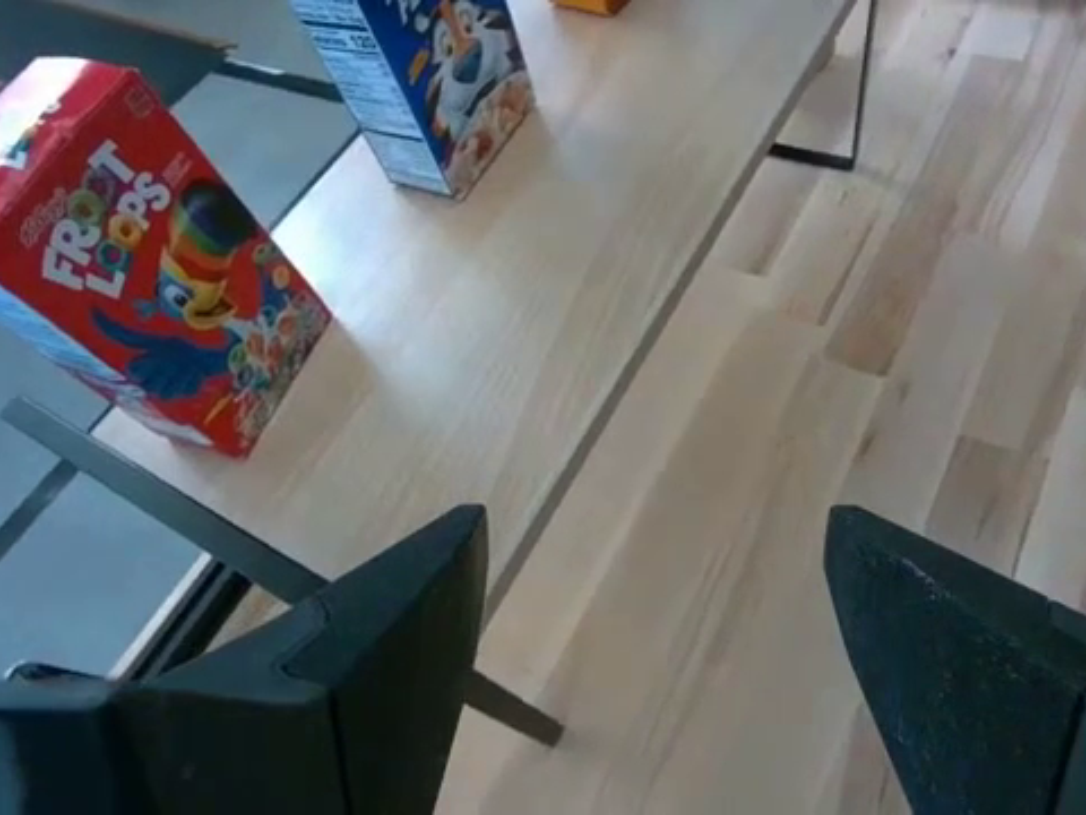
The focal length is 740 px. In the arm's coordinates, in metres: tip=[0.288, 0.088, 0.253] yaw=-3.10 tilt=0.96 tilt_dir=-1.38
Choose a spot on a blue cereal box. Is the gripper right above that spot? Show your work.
Blue cereal box: at (421, 55)
Spot straight below the gripper: (747, 783)
Offset right in the image ~ -0.089 m
Offset up in the image ~ 0.226 m
Image right, in the arm's axes = (cos(yaw), sin(yaw)) = (cos(-3.10), sin(-3.10)) = (-0.999, -0.042)
Image up, in the arm's axes = (-sin(yaw), cos(yaw)) = (0.042, -0.999)
Move = offset right * image right + offset up * image up = -0.089 * (-0.999, -0.042) + 0.226 * (0.042, -0.999) = (0.098, -0.222) m
Goal = tip + move = (0.288, 0.088) + (0.098, -0.222) = (0.386, -0.134) m
Distance to move = sqrt(0.098**2 + (-0.222)**2) = 0.243 m
Lined up (within 0.02 m)? 0.243 >= 0.02, so no
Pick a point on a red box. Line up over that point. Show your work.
Red box: at (75, 218)
Spot straight below the gripper: (747, 783)
Offset right in the image ~ -0.162 m
Offset up in the image ~ 0.114 m
Image right, in the arm's axes = (cos(yaw), sin(yaw)) = (cos(-3.10), sin(-3.10)) = (-0.999, -0.042)
Image up, in the arm's axes = (-sin(yaw), cos(yaw)) = (0.042, -0.999)
Move = offset right * image right + offset up * image up = -0.162 * (-0.999, -0.042) + 0.114 * (0.042, -0.999) = (0.167, -0.107) m
Goal = tip + move = (0.288, 0.088) + (0.167, -0.107) = (0.455, -0.019) m
Distance to move = sqrt(0.167**2 + (-0.107)**2) = 0.198 m
Lined up already (within 0.02 m)? 0.198 >= 0.02, so no
